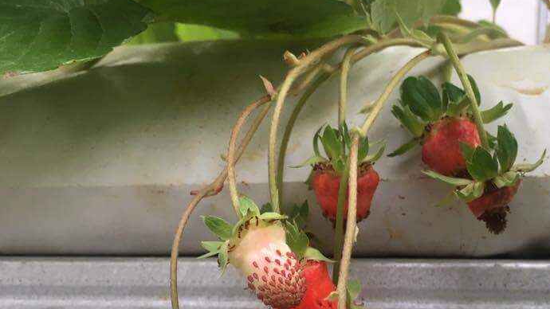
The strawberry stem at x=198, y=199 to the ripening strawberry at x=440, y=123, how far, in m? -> Approx. 0.100 m
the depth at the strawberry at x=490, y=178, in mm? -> Approx. 310 mm
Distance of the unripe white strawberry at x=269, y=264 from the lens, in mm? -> Approx. 273 mm
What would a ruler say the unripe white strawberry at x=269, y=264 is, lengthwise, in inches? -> Approx. 1.2 in
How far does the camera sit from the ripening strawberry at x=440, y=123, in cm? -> Approx. 33.7 cm
